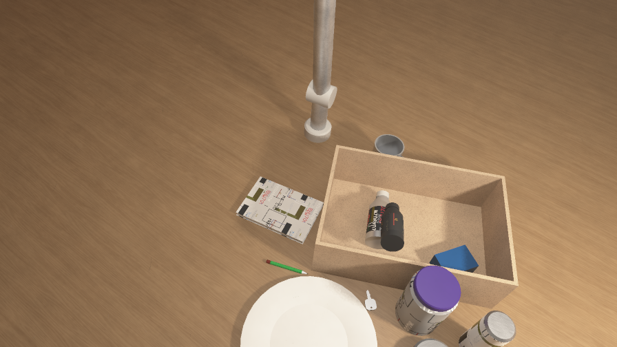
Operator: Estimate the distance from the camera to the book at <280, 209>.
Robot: 0.943 metres
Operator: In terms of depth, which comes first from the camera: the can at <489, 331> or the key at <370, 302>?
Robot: the can
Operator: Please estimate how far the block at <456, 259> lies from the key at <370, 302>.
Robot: 0.205 metres
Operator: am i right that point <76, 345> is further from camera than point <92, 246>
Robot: no
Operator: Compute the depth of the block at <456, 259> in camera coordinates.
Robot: 0.857 metres
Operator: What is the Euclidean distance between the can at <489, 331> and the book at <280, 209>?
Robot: 0.487 metres
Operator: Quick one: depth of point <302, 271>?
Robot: 0.859 metres
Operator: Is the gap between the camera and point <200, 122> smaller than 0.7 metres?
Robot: no
